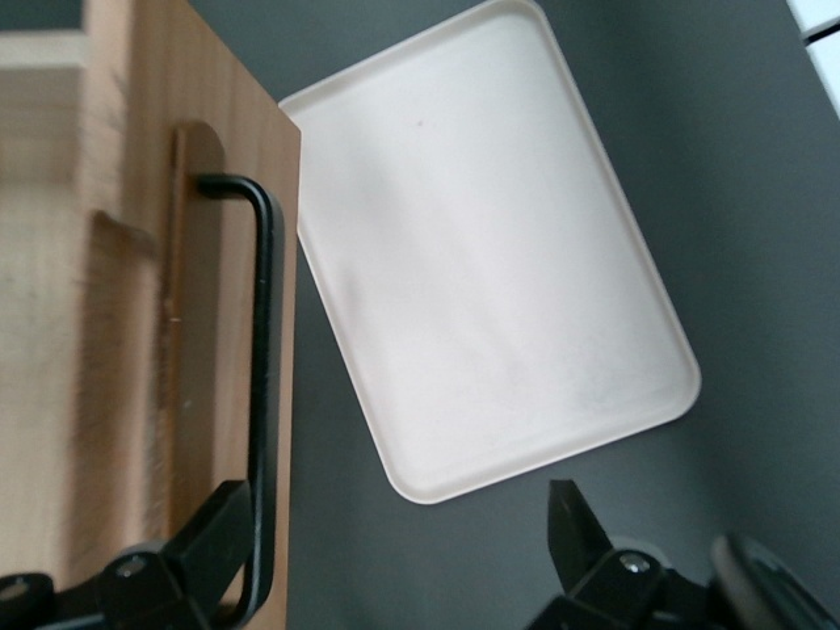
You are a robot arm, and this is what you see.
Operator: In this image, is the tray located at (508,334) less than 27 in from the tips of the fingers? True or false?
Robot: True
